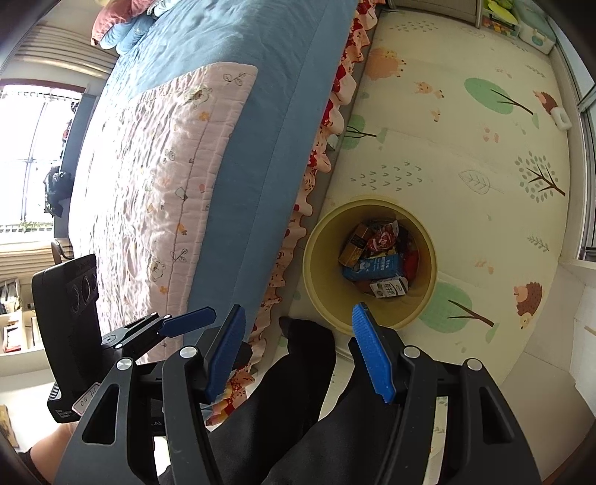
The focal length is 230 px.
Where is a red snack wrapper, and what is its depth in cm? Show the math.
Pixel: (383, 240)
Edge pixels: (369, 251), (398, 227)
Span in pixels = sqrt((398 - 369)**2 + (251 - 227)**2) = 38 px
True span ~ 10.3 cm
Depth = focal length * true span / span in pixels = 230 * 10.3 / 38 = 62.3 cm
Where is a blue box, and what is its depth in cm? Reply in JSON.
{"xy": [386, 266], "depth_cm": 57.4}
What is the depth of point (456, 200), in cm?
55.0
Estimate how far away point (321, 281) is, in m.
0.542
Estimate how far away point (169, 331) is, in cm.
18.0
